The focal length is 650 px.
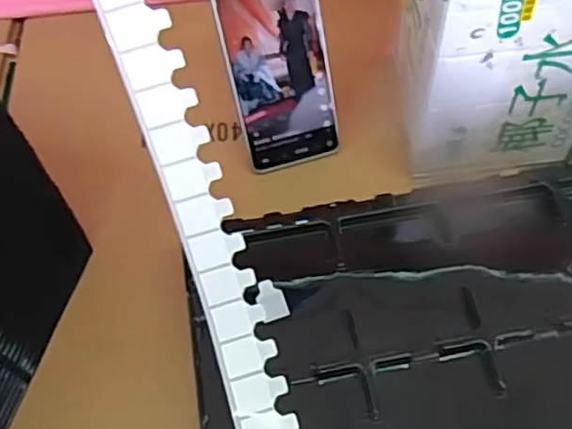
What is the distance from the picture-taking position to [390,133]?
1.826 feet

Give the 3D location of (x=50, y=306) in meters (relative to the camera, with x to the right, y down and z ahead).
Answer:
(-0.167, 0.065, 0.473)

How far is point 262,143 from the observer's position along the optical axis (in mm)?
526

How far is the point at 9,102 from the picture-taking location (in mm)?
593

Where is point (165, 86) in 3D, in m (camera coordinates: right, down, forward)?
(-0.060, -0.065, 0.329)

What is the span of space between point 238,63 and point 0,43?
0.266 meters

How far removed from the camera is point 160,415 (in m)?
0.477

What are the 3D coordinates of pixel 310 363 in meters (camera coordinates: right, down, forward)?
(0.017, 0.096, 0.421)

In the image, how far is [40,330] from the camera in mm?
466

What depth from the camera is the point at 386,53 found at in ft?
1.739

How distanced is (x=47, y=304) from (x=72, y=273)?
3.1 centimetres

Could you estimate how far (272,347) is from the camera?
353mm

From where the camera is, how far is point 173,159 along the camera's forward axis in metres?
0.341

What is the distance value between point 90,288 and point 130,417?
0.337 ft

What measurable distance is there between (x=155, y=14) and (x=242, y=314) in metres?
0.161

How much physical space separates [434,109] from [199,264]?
20.6 cm

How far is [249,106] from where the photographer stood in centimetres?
51.0
